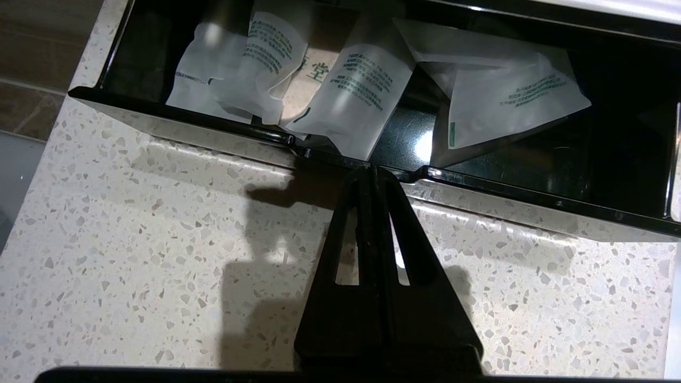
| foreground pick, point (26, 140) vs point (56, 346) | Point (56, 346). |
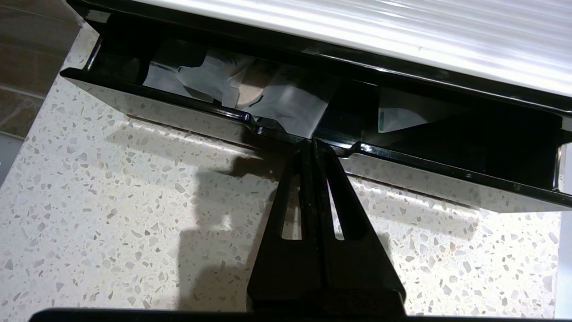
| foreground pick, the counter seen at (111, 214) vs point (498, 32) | Point (498, 32). |
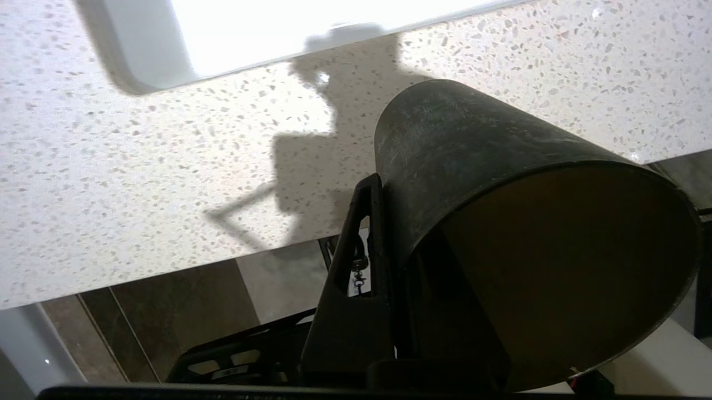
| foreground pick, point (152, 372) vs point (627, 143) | Point (627, 143). |
